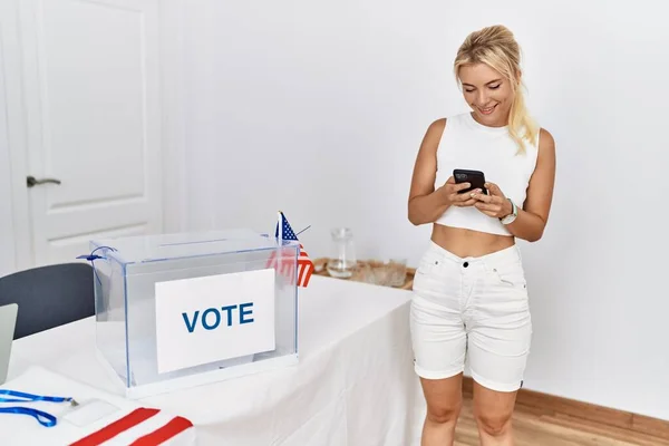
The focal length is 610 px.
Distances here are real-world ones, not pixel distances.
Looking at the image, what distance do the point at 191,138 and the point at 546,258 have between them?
1953 millimetres

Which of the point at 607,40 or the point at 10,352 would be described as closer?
the point at 10,352

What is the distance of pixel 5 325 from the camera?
3.46ft

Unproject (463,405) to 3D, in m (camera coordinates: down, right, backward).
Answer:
(0.79, 0.56, -2.64)

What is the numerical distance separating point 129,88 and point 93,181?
52 cm

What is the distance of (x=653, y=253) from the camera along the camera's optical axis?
234cm

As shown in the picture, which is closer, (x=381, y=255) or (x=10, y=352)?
(x=10, y=352)

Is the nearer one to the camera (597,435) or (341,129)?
(597,435)

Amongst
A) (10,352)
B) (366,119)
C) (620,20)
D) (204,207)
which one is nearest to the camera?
(10,352)

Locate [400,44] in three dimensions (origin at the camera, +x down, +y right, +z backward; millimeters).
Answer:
(-790, 293, -2695)

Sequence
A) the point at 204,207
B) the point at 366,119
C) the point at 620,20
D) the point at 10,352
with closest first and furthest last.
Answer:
the point at 10,352
the point at 620,20
the point at 366,119
the point at 204,207

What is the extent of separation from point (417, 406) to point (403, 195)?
46.8 inches

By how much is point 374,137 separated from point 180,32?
128cm

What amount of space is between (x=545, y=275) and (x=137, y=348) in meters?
1.89

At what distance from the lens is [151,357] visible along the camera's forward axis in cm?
108

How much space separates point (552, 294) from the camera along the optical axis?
252 cm

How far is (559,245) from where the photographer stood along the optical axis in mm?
2479

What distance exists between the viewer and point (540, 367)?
260cm

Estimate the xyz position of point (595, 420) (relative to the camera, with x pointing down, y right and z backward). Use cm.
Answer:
(81, 107, -250)

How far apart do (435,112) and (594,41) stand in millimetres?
678

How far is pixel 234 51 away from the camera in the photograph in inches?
124

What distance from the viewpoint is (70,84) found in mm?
2777

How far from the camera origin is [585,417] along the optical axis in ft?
8.27
